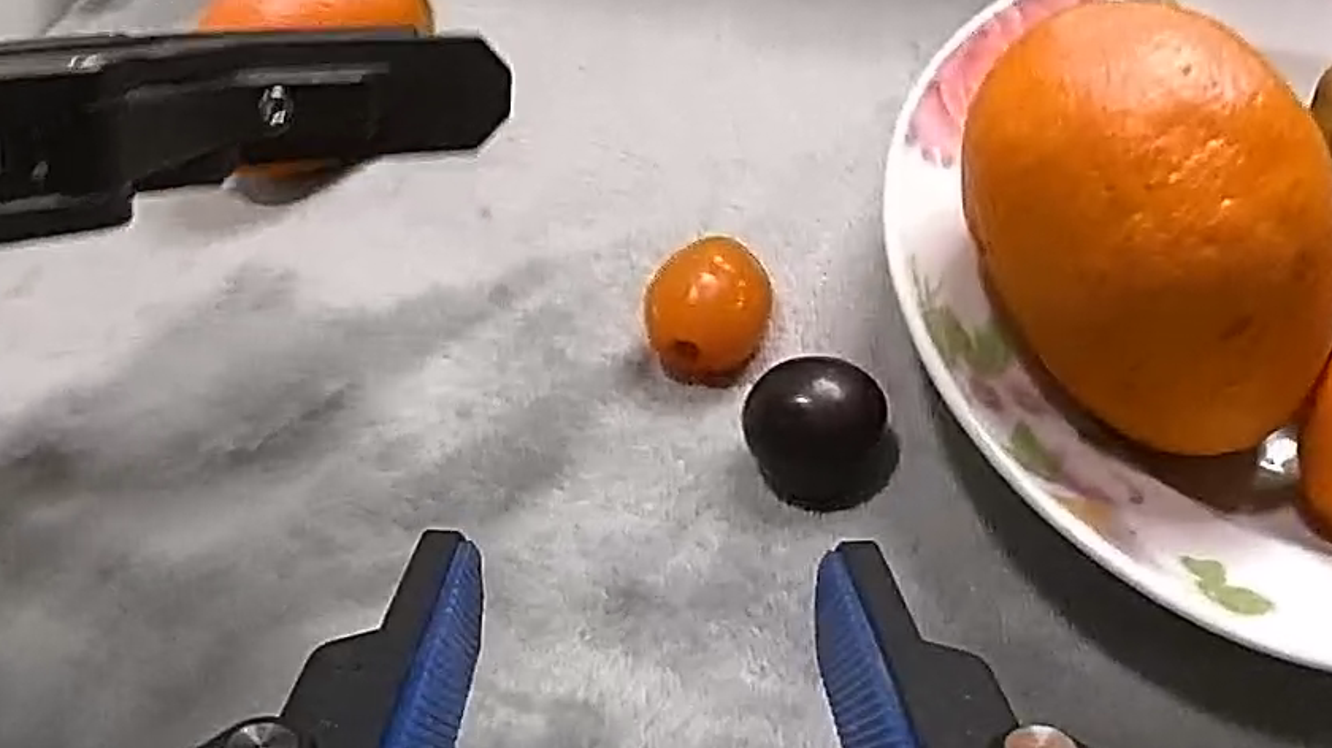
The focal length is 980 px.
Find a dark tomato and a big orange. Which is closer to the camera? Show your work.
Dark tomato: at (812, 428), depth ≈ 16.0 cm
Big orange: at (1153, 224), depth ≈ 11.4 cm
Comparison: 11.4 < 16.0
Closer: big orange
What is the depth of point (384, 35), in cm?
14.2
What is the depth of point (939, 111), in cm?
18.7
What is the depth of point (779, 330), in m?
0.195
